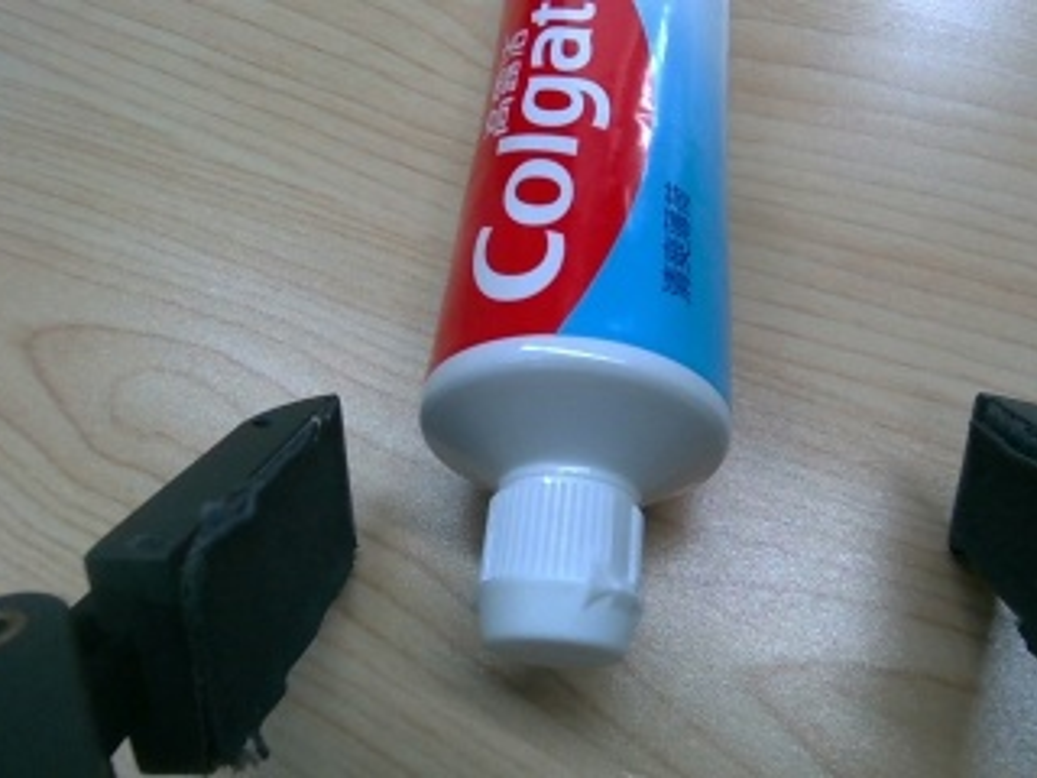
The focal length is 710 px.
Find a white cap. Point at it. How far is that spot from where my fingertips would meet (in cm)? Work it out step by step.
Where the fingertips would meet: pixel (644, 429), depth: about 11.2 cm
White cap: pixel (562, 562), depth: about 7.2 cm
Forward = object depth - fingertip depth = 7.2 - 11.2 = -4.0 cm
Right of the fingertips: about -1.2 cm
Down from the fingertips: about 1.1 cm
Distance = sqrt(forward^2 + right^2 + down^2) = sqrt((-4.0)^2 + (-1.2)^2 + 1.1^2) = 4.3 cm
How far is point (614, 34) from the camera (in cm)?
10.4
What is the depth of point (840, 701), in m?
0.09
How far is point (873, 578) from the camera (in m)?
0.10
